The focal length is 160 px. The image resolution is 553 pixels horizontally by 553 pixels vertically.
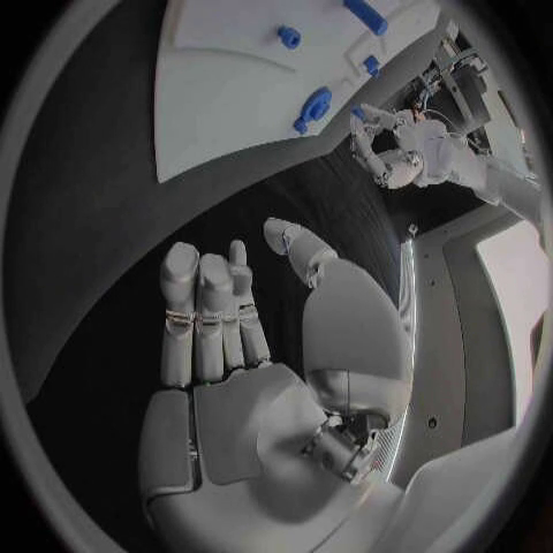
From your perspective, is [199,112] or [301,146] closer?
[199,112]

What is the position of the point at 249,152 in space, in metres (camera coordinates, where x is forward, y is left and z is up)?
(0.238, 0.043, 0.172)

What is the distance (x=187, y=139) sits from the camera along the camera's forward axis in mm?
113

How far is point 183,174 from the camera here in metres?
0.161

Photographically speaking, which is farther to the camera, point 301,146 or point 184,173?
point 301,146

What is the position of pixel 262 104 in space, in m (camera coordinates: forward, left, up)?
(0.139, 0.014, 0.160)

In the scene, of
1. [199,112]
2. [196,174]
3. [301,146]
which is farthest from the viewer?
[301,146]

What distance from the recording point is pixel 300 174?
43.02 inches

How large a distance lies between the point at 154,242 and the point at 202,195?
0.103 meters

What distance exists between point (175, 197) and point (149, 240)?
0.072 meters

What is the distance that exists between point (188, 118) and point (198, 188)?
123 millimetres

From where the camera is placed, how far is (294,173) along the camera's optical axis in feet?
3.479

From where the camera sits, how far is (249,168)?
0.287 metres

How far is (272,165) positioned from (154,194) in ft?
0.945

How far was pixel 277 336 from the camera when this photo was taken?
24.58 inches

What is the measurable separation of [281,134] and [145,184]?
0.730 ft

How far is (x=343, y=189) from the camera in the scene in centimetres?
143.2

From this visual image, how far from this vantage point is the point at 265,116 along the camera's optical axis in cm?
16.4

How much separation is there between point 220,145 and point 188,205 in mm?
105

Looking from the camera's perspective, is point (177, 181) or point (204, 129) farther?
point (177, 181)

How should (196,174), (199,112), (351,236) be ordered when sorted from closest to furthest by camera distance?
1. (199,112)
2. (196,174)
3. (351,236)

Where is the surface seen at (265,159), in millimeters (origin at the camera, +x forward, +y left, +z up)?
(301, 18, 201)

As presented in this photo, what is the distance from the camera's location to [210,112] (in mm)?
105
